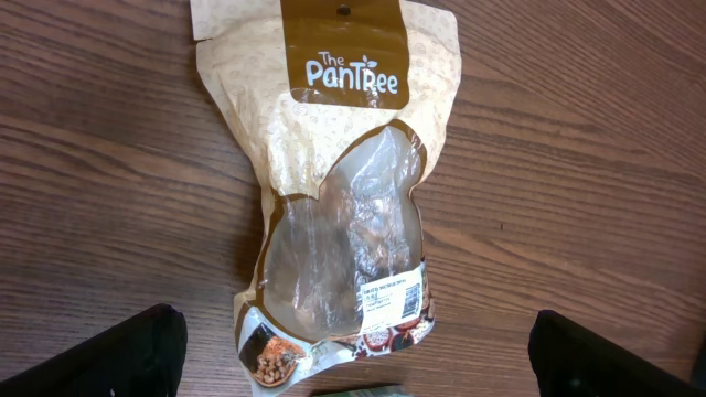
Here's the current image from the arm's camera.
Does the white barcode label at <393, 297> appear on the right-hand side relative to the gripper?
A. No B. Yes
B. Yes
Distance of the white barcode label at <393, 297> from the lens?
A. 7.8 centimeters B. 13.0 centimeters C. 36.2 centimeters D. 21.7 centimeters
D. 21.7 centimeters
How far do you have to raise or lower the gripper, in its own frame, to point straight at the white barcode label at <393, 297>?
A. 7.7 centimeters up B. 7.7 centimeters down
B. 7.7 centimeters down
